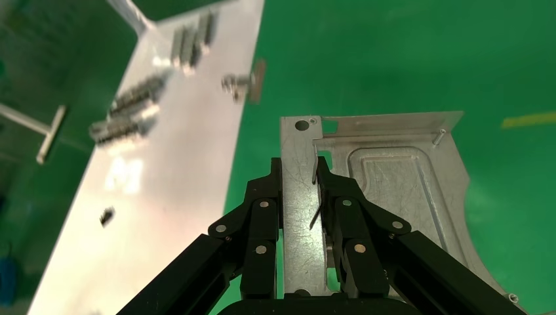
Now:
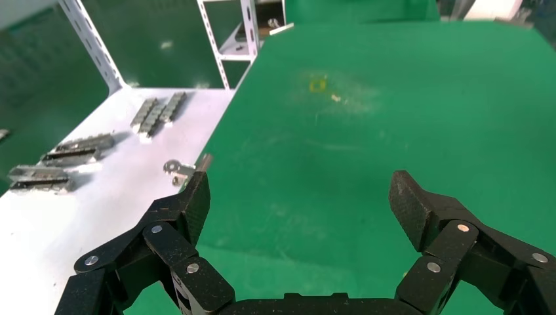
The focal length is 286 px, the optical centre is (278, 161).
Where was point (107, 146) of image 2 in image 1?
[157, 86]
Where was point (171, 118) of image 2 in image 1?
[206, 40]
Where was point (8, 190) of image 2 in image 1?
[96, 146]
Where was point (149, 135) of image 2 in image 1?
[192, 64]
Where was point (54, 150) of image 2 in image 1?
[114, 104]
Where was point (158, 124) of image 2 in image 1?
[196, 50]
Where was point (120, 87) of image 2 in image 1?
[145, 27]
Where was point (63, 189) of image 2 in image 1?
[137, 135]
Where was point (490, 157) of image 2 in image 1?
out of view
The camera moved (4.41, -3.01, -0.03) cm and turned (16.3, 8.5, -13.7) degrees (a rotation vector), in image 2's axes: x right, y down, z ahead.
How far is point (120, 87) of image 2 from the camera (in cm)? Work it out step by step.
Same point in image 1: (145, 27)
Lens distortion: small
Corrected for the turn = (145, 27) rotated by (-16.3, -8.5, 13.7) degrees = (133, 80)
Parallax in x = 133 - 120 = 13 px
Pixels from centre = 133 - 278 = -145 px
Depth = (focal length × move right - pixels from centre × move ahead) / parallax = (286 × 4.41 - (-145) × (-0.03)) / 13 = (1261.26 - 4.35) / 13 = 1256.91 / 13 = 96.7 cm
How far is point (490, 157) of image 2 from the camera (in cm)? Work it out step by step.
Same point in image 1: out of view, so can't triangulate
Estimated depth ≈ 40.8 cm
